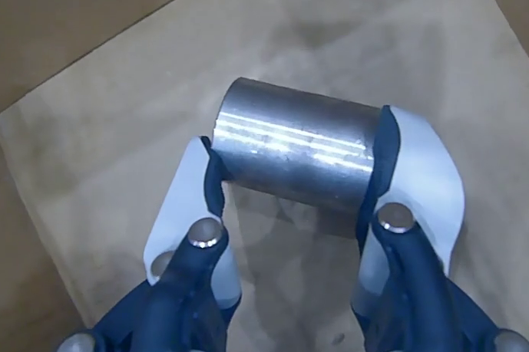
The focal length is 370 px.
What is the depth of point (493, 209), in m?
0.141
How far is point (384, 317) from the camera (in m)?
0.079
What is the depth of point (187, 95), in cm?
16.0
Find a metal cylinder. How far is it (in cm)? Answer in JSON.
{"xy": [289, 143], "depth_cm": 11.3}
